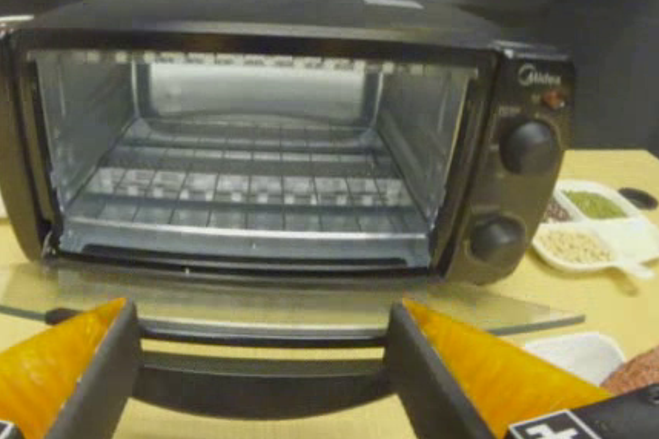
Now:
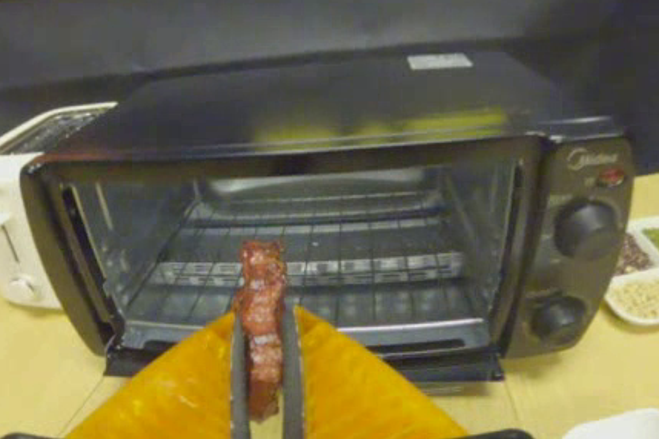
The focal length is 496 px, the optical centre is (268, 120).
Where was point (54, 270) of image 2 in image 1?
[2, 151]
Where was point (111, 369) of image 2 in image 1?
[45, 273]
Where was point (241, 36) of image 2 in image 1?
out of view
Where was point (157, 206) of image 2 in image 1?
[101, 111]
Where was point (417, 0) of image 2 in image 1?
out of view
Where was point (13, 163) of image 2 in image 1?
out of view
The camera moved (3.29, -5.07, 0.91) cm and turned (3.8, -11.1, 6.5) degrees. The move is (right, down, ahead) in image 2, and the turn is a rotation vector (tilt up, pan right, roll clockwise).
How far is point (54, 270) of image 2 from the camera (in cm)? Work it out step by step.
In image 1: (2, 151)
Lens distortion: too large to triangulate
Depth by eye: about 27.2 cm
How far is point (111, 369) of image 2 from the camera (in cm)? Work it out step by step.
In image 1: (45, 273)
Lens distortion: too large to triangulate
Depth by eye: about 27.9 cm
